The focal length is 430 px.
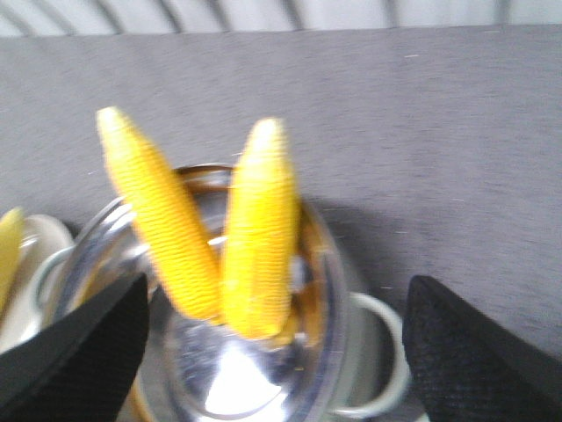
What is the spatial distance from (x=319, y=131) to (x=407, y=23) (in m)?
0.186

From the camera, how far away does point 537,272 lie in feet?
1.198

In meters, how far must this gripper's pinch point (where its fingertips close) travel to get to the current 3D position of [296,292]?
0.246

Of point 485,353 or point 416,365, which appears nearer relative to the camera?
point 485,353

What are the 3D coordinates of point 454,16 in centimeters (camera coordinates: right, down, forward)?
(20.6, -21.7, 52.0)

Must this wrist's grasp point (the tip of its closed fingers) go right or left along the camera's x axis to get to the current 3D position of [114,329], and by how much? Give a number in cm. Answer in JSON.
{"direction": "left", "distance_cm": 3.5}

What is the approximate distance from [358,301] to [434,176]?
214 mm

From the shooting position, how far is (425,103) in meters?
0.486

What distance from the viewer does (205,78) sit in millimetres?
634

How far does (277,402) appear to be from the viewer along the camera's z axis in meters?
0.354

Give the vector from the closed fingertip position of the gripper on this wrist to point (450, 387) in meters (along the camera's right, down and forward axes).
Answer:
(0.036, 0.010, -0.027)

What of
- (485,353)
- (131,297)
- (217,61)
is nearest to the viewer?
(485,353)

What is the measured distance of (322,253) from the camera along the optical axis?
11.49 inches

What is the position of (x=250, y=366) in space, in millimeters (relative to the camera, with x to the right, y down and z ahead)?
(-26, 145, 381)

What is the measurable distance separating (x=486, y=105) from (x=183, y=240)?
34.0 centimetres

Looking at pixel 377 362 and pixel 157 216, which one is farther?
pixel 377 362

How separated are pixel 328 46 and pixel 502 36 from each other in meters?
0.206

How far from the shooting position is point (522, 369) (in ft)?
0.245

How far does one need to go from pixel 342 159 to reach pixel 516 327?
0.757ft

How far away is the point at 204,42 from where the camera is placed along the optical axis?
67.6 cm

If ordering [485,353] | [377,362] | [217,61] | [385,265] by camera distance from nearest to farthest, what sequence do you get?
[485,353]
[377,362]
[385,265]
[217,61]

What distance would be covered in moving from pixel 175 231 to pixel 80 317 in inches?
9.86

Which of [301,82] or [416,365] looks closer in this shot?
[416,365]

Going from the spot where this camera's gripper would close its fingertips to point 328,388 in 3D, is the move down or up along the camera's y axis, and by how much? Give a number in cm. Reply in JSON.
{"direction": "down", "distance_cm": 8.0}

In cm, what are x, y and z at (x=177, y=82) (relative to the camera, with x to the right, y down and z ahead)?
(-15.2, -17.4, 65.0)

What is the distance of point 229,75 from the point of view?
621mm

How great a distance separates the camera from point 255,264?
300 mm
